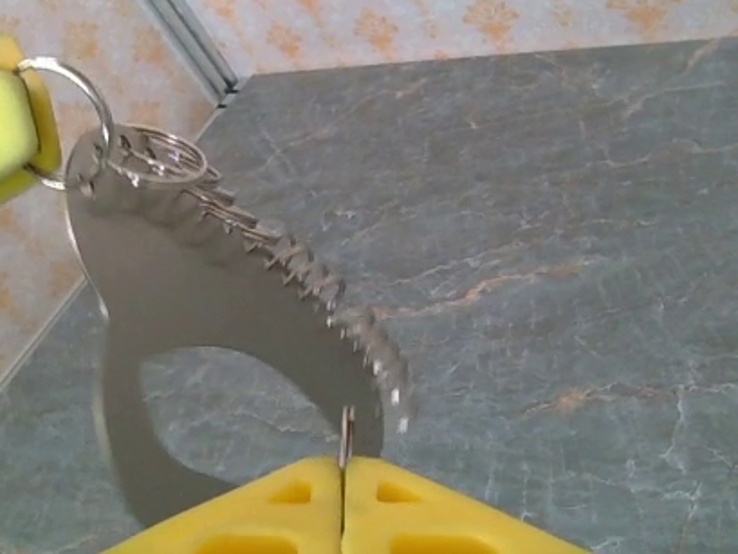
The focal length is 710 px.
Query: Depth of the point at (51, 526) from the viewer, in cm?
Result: 55.0 cm.
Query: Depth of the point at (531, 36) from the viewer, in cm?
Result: 66.2 cm.
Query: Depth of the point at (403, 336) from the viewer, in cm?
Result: 51.5 cm.
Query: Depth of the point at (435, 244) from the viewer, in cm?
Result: 55.9 cm.
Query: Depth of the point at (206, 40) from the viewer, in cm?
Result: 90.5 cm.
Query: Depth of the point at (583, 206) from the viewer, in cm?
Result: 51.7 cm.
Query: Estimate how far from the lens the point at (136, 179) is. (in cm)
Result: That's 12.6 cm.
